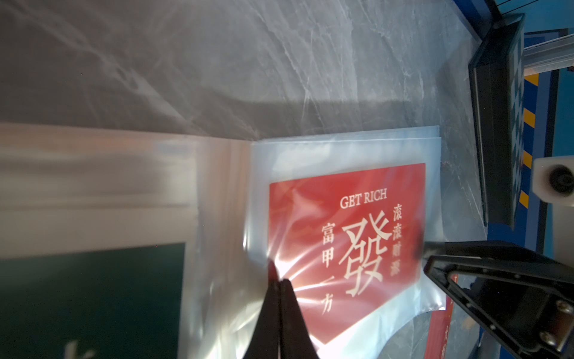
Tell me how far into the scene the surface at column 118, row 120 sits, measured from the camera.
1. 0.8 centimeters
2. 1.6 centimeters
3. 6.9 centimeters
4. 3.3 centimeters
3. 6.9 centimeters
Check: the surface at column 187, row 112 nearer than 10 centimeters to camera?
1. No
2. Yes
2. Yes
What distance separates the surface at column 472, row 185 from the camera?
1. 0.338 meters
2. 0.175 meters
1. 0.338 meters
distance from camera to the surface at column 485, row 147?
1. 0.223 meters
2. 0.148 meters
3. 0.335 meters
3. 0.335 meters
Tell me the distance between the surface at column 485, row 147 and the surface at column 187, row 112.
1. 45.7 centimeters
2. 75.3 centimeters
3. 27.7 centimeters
1. 45.7 centimeters
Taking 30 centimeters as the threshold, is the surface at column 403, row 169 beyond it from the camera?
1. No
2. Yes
1. No
